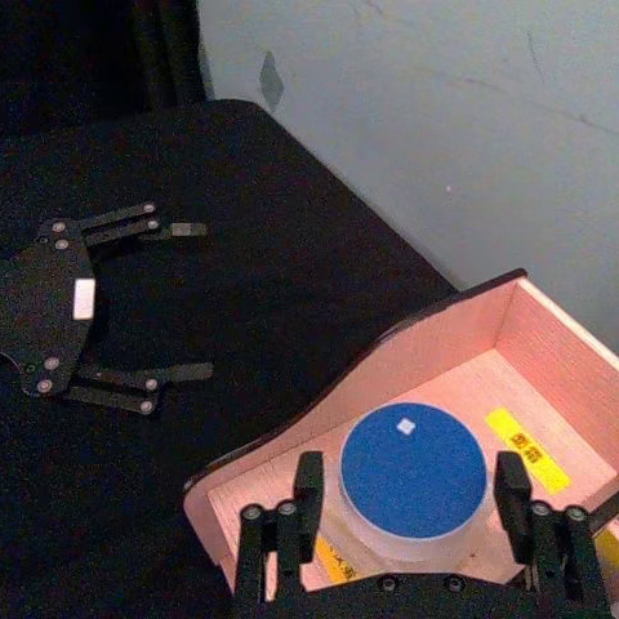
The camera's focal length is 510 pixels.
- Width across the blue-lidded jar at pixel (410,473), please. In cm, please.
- 5.0 cm
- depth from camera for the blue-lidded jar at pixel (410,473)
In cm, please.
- 17.2 cm
